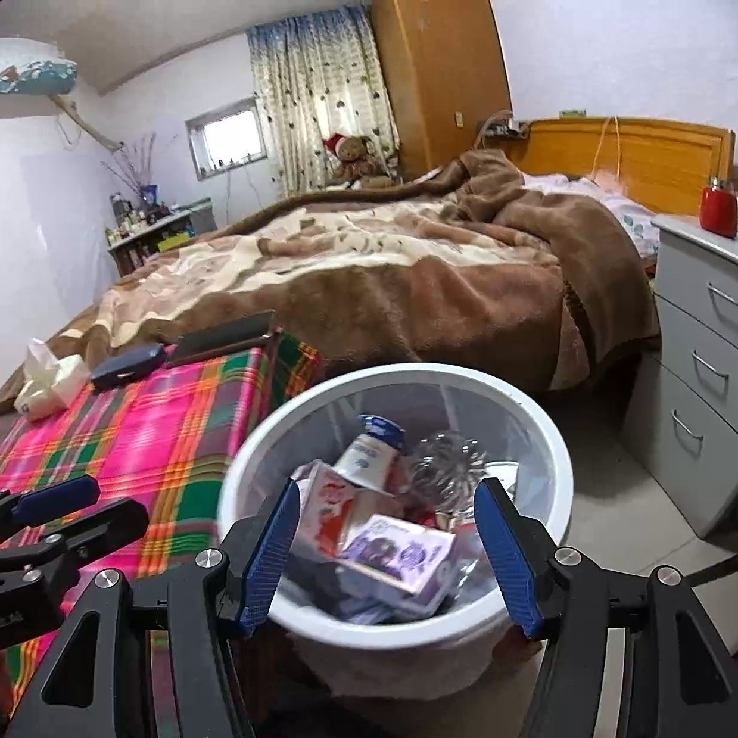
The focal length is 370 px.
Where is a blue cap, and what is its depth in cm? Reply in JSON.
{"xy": [380, 428], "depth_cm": 30.3}
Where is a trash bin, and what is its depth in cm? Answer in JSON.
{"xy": [433, 657], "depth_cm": 15.4}
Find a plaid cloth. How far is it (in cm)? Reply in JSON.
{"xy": [158, 442], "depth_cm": 31.1}
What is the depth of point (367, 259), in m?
0.699
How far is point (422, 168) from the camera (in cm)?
182.2
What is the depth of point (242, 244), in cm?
118.0
